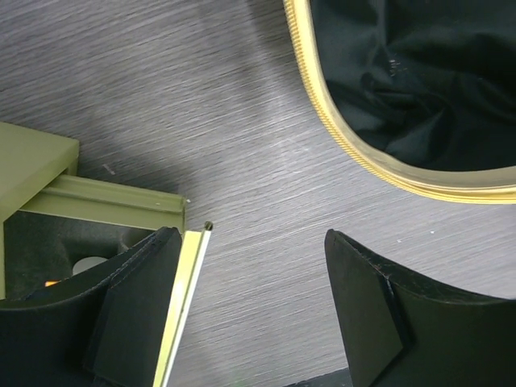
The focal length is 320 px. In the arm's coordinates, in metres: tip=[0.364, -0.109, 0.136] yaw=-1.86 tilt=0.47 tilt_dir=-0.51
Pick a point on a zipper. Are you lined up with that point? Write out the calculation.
Zipper: pixel (501, 193)
Where the gripper would land: (236, 158)
Error right in the picture ≈ 0.125 m
Error up in the picture ≈ 0.015 m (as if seen from straight overhead; perspective puts the point's pixel below the landing spot)
Picture right, in the arm's axes = (cos(yaw), sin(yaw)) = (cos(-1.86), sin(-1.86)) = (-0.285, -0.958)
Picture up, in the arm's axes = (-sin(yaw), cos(yaw)) = (0.958, -0.285)
Move = error right * picture right + error up * picture up = 0.125 * (-0.285, -0.958) + 0.015 * (0.958, -0.285) = (-0.021, -0.124) m
New position = tip + move = (0.364, -0.109) + (-0.021, -0.124) = (0.343, -0.233) m
Distance to move = sqrt((-0.021)^2 + (-0.124)^2) = 0.126 m
Lined up (within 0.02 m)? 0.126 >= 0.02, so no
